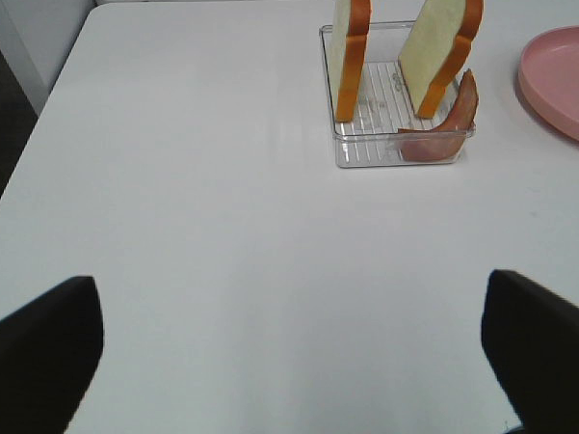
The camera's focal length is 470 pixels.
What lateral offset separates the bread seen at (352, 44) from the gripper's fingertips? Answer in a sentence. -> The left/right displacement of the bread seen at (352, 44) relative to the tool tip is 2.5 inches to the right.
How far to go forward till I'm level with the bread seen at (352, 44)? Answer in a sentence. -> The axial distance from the jaws to the bread seen at (352, 44) is 14.5 inches.
